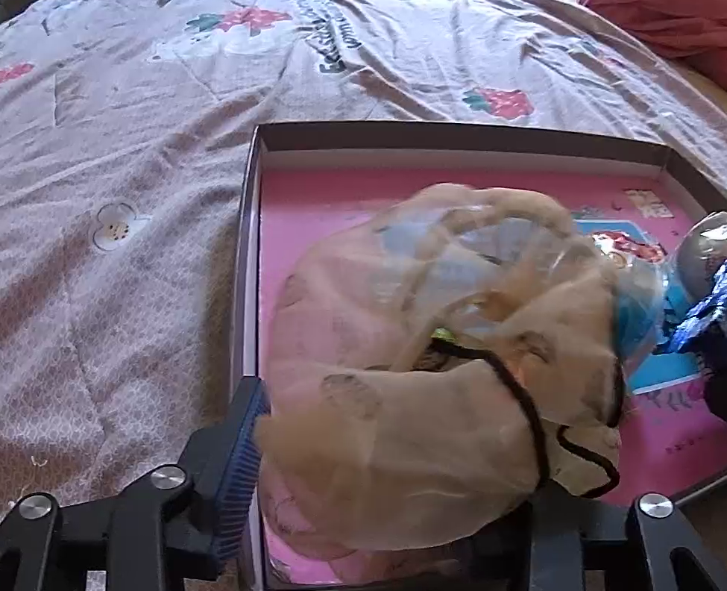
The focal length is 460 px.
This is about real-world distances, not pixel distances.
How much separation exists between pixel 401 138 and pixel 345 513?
0.731 ft

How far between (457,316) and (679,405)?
0.481 feet

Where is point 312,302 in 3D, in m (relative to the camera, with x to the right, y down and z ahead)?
(-0.012, 0.002, 0.105)

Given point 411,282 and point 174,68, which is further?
point 174,68

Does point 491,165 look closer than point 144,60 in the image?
Yes

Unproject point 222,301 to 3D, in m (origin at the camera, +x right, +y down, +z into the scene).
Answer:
(-0.059, 0.003, 0.187)

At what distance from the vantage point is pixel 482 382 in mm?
81

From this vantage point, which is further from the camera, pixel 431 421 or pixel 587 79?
pixel 587 79

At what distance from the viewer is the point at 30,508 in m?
0.062

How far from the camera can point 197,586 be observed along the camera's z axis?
11.3cm

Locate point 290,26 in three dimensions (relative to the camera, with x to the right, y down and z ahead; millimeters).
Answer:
(-75, -281, 420)

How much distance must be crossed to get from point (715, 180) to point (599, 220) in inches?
7.19

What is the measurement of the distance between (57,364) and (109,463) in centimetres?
4.9

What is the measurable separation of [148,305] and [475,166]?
20.2 cm

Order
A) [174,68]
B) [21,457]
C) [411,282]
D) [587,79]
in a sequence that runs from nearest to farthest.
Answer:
1. [411,282]
2. [21,457]
3. [174,68]
4. [587,79]

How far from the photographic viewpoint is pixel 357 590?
9.4 cm

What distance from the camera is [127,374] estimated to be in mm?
157

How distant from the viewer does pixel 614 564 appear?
0.067 m

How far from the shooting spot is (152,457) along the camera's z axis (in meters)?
0.138

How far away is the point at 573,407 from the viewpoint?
84 millimetres

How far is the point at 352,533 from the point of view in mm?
79

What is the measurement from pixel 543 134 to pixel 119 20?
19.48 inches

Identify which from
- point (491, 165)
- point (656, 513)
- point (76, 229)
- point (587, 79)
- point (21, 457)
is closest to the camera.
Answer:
point (656, 513)
